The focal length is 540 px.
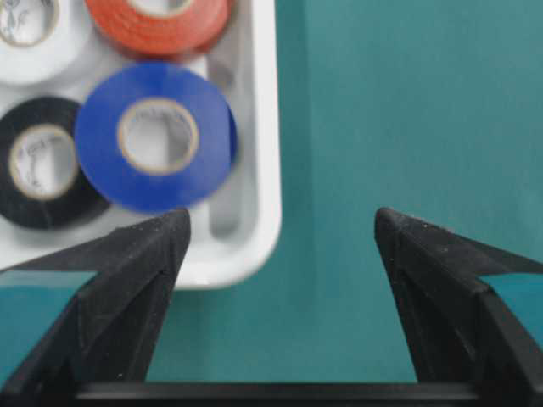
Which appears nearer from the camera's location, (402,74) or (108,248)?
(108,248)

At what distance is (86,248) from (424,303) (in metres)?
0.082

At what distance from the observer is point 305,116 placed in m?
0.278

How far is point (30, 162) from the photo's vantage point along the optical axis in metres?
0.282

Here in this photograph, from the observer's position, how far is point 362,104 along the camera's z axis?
0.904 ft

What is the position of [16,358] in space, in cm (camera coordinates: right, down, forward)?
(-4.2, 2.7, 9.1)

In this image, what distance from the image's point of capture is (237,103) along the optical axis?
27.8 cm

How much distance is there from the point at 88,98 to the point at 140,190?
49 millimetres

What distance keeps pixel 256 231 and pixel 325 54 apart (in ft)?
0.351

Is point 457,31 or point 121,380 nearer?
point 121,380

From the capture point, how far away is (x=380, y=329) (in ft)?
0.858

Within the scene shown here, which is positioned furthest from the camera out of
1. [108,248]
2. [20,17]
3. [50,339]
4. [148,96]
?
[20,17]

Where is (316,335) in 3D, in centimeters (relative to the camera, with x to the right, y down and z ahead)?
(2.6, 6.7, 26.5)

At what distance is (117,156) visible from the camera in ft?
0.817

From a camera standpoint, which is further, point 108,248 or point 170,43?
point 170,43

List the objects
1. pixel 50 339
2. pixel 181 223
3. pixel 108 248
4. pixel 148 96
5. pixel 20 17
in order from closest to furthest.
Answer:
pixel 50 339 → pixel 108 248 → pixel 181 223 → pixel 148 96 → pixel 20 17

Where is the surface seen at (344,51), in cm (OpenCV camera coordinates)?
(4.2, -7.7, 28.0)

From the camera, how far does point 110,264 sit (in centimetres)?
11.3

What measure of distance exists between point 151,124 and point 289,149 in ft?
0.245

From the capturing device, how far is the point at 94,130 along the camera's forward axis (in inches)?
9.80

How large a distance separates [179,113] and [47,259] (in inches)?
6.03

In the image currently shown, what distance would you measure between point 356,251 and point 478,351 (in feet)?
0.579

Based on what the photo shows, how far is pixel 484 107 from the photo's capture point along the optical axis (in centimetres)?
26.8
